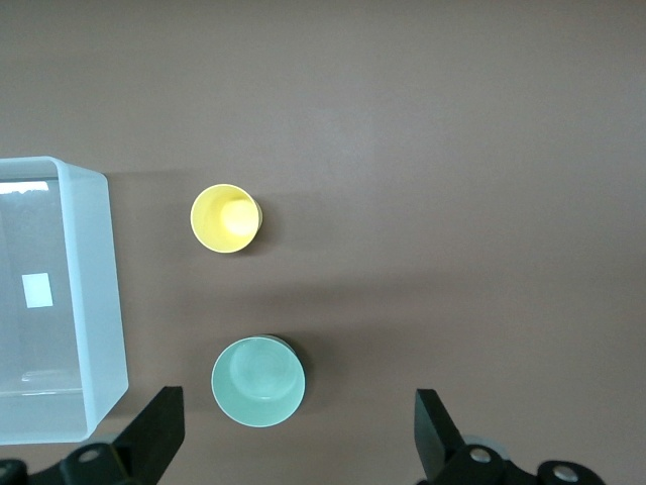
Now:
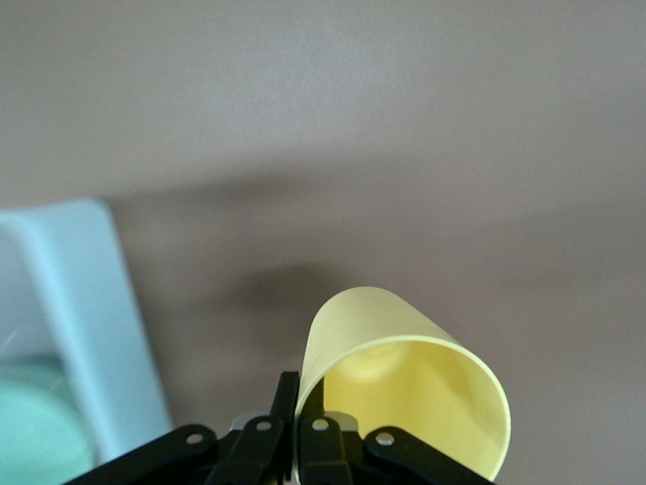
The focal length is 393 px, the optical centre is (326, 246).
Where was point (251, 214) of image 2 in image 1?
[181, 179]
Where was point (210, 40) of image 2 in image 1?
[169, 88]
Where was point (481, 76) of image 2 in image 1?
[313, 114]
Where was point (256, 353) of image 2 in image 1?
[177, 265]
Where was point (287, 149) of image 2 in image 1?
[203, 144]
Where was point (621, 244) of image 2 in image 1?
[415, 225]
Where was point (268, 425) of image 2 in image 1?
on the gripper
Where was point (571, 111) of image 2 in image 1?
[370, 137]
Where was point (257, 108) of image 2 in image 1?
[190, 122]
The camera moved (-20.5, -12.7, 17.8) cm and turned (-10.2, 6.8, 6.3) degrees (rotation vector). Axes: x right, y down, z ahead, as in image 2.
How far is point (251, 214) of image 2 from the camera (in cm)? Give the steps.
Match in image 1: (181, 179)
Lens distortion: small
With the camera's turn undone = (181, 179) rotated by (10.2, -6.8, -6.3) degrees = (106, 119)
Disparity in x = 106 - 251 = -145 px
Pixels from centre = 106 - 326 = -220 px
Depth = (focal length * move right - pixels from centre * move ahead) / disparity = (393 * (-20.5) - (-220) * 17.8) / (-145) = (-8056.5 - (-3916)) / (-145) = -4140.5 / (-145) = 28.6 cm
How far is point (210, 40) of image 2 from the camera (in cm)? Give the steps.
Match in image 1: (169, 88)
Lens distortion: small
With the camera's turn undone = (169, 88) rotated by (10.2, -6.8, -6.3) degrees = (70, 11)
Disparity in x = 70 - 210 = -140 px
Pixels from centre = 70 - 326 = -256 px
Depth = (focal length * move right - pixels from centre * move ahead) / disparity = (393 * (-20.5) - (-256) * 17.8) / (-140) = (-8056.5 - (-4556.8)) / (-140) = -3499.7 / (-140) = 25.0 cm
